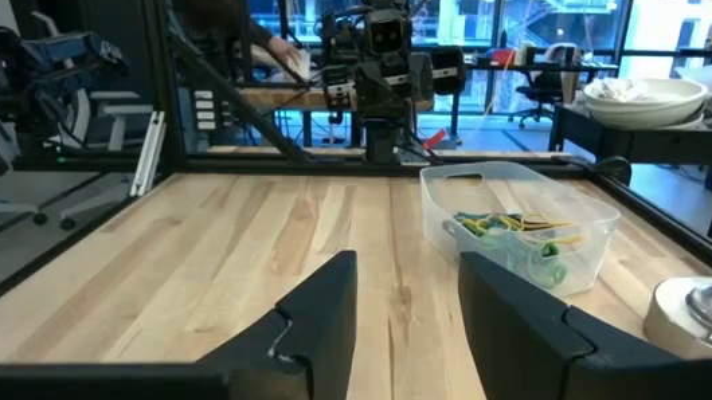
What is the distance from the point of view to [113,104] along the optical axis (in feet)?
8.43

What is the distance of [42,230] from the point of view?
7.897 ft

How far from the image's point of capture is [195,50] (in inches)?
28.78

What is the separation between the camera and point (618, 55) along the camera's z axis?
439.9 cm

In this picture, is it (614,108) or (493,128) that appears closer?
(614,108)

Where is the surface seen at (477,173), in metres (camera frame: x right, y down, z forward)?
(0.213, -0.046, 0.754)

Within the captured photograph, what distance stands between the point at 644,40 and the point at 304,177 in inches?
196.43

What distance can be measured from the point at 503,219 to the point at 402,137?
0.32 m

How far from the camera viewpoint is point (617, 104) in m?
1.20

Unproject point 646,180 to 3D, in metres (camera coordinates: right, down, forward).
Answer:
(1.515, -0.102, 2.184)

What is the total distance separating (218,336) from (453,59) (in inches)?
17.03

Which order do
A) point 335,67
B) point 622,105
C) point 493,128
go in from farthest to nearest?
1. point 493,128
2. point 622,105
3. point 335,67

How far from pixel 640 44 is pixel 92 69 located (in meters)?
5.11

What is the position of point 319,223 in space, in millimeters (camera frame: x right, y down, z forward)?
(-48, 31, 580)

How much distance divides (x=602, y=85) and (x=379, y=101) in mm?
1084

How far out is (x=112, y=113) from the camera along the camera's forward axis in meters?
2.33

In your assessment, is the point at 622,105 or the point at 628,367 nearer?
the point at 628,367

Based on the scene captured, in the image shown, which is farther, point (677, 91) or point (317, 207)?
point (677, 91)

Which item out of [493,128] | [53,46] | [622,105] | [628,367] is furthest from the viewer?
[493,128]

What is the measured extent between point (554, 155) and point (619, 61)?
453.3 centimetres

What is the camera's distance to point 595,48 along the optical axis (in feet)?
14.60

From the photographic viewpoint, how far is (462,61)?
56.9 centimetres

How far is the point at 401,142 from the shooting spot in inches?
29.95
